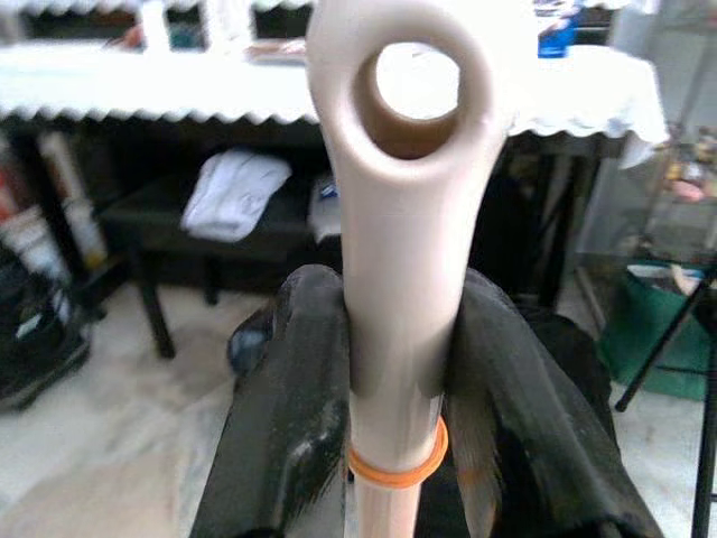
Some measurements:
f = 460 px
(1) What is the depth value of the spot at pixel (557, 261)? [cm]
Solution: About 98.6cm from the camera.
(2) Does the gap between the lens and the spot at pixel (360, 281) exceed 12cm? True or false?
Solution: false
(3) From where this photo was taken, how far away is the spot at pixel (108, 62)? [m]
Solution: Its depth is about 0.877m.
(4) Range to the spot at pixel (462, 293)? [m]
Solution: 0.078m.
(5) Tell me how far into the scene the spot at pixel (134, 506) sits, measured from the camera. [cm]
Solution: 85.6cm.
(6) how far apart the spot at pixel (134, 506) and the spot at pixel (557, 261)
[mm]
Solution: About 982mm.
